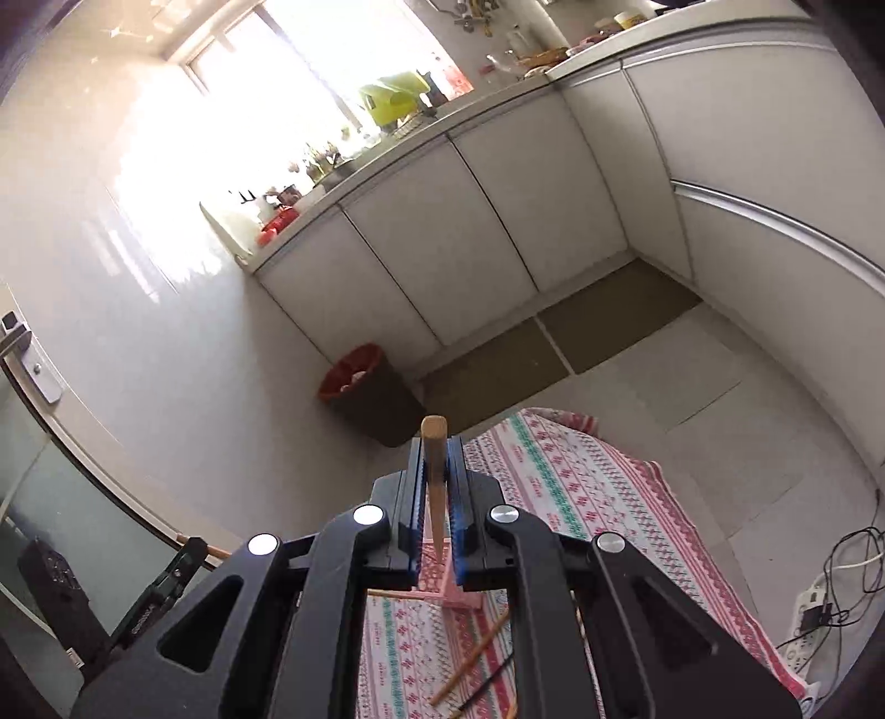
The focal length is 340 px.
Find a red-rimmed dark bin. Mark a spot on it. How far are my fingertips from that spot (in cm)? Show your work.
Where the fingertips would meet: pixel (439, 459), depth ≈ 12.9 cm
Red-rimmed dark bin: pixel (379, 405), depth ≈ 106.6 cm
Forward = object depth - fingertip depth = 106.6 - 12.9 = 93.7 cm
Right of the fingertips ≈ -18.1 cm
Down from the fingertips ≈ 8.9 cm
Total distance = sqrt(forward^2 + right^2 + down^2) = sqrt(93.7^2 + (-18.1)^2 + 8.9^2) = 95.8 cm
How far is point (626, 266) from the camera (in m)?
1.125
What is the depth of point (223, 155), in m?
1.120
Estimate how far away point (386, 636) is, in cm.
38.7
